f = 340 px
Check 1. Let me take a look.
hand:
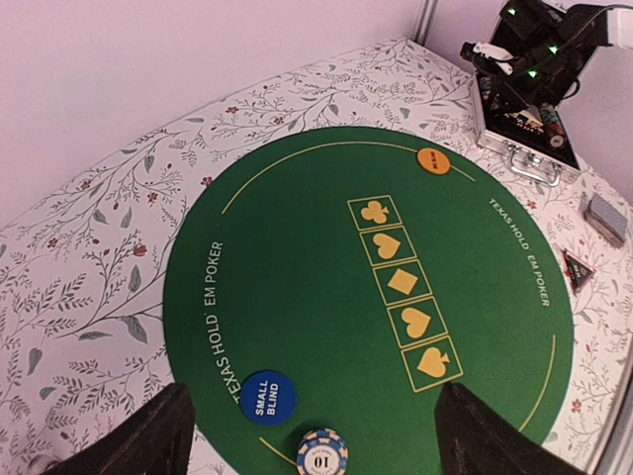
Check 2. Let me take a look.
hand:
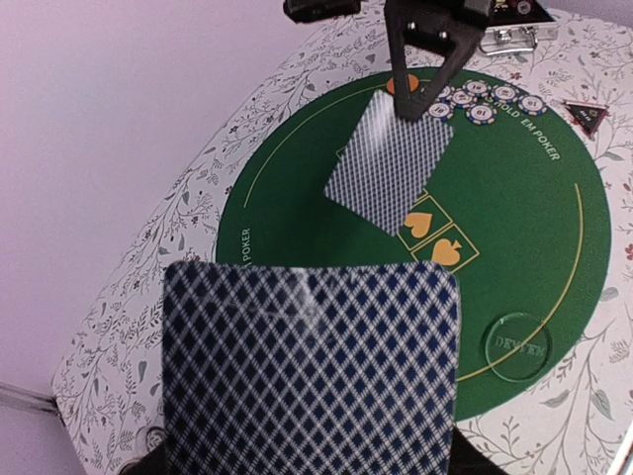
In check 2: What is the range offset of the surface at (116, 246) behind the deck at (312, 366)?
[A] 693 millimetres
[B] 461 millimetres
[B]

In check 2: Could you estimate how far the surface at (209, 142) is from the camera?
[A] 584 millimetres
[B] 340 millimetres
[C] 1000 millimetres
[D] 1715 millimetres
[A]

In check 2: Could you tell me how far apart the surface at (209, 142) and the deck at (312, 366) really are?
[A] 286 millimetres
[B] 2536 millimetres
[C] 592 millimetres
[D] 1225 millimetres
[C]

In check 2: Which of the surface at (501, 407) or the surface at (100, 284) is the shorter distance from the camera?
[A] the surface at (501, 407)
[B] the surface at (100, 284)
[A]

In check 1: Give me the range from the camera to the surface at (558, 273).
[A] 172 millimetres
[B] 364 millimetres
[B]

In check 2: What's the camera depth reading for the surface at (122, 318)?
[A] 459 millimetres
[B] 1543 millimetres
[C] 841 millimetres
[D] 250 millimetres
[A]

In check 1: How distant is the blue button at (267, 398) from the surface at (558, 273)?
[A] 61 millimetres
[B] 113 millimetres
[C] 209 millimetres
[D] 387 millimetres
[D]

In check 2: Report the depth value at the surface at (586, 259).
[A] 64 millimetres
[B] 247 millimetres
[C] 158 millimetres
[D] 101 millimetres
[B]

